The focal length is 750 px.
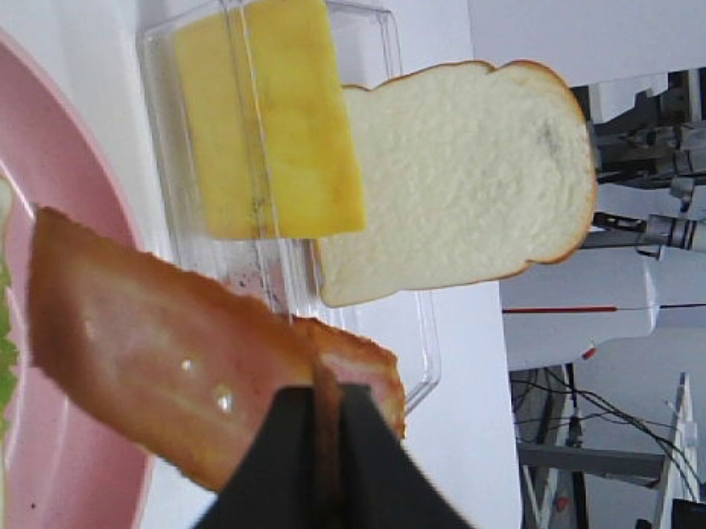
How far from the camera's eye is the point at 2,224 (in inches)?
7.63

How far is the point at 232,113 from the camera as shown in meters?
0.260

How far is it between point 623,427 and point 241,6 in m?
3.649

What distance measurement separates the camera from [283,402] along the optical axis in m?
0.110

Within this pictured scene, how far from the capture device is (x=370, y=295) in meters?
0.367

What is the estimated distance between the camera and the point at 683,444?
7.776ft

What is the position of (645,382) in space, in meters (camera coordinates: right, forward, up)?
(1.324, 3.521, -0.532)

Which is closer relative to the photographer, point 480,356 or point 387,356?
point 387,356

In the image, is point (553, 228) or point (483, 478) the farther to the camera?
point (483, 478)

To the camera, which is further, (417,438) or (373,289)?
(417,438)

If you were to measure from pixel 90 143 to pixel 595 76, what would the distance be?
49.5cm

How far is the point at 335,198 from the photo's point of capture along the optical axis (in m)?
0.248

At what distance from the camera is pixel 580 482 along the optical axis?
12.534 ft

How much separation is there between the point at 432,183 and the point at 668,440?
2261mm

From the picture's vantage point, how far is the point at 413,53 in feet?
1.698

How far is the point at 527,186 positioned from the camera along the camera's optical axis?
1.141 feet

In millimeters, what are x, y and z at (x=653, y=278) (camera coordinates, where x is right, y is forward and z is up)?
(673, 1736, -31)

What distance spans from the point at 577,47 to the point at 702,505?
191.7cm

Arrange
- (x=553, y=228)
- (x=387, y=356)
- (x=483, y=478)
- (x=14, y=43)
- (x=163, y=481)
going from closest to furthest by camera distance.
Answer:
(x=14, y=43) < (x=387, y=356) < (x=163, y=481) < (x=553, y=228) < (x=483, y=478)

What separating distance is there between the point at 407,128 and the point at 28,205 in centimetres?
18.7

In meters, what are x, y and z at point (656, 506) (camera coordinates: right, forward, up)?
(0.773, 1.999, -0.619)

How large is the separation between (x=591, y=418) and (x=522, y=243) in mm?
3515

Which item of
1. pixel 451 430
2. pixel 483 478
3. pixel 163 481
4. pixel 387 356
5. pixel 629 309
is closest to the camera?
pixel 387 356
